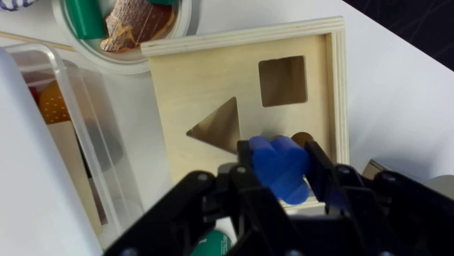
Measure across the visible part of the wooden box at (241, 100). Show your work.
Actual size ≈ 13.8 cm
Endpoints: (159, 110), (345, 89)
Size in the image = √((345 - 159)² + (110 - 89)²) = 187 px
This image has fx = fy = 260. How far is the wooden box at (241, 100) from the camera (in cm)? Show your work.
Distance from the camera = focal length × actual size / size in the image = 260 × 13.8 / 187 = 19.2 cm
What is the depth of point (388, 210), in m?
0.12
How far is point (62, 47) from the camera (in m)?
0.31
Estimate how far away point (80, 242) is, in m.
0.22
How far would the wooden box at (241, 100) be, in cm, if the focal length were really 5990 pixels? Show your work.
Distance from the camera = focal length × actual size / size in the image = 5990 × 13.8 / 187 = 442.0 cm
